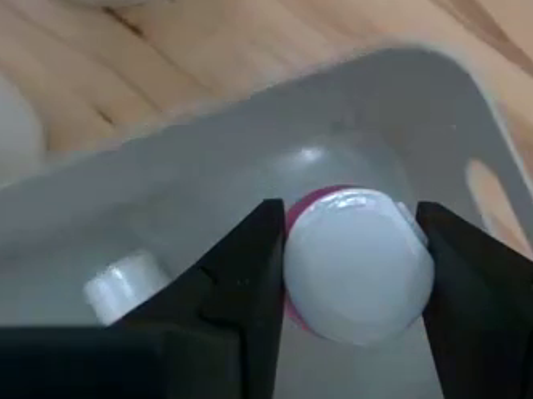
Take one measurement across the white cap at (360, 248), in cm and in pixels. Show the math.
True size ≈ 2.5 cm
Edge pixels: (354, 343), (364, 188)
Size in pixels = √((364 − 354)² + (343 − 188)²) = 155 px
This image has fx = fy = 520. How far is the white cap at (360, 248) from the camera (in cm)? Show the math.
Depth = focal length × true size / size in pixels = 520 × 2.5 / 155 = 8.4 cm
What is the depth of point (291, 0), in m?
0.231
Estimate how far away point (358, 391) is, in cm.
20.0
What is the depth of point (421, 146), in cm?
18.7
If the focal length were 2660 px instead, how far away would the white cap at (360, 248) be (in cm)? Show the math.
Depth = focal length × true size / size in pixels = 2660 × 2.5 / 155 = 42.9 cm
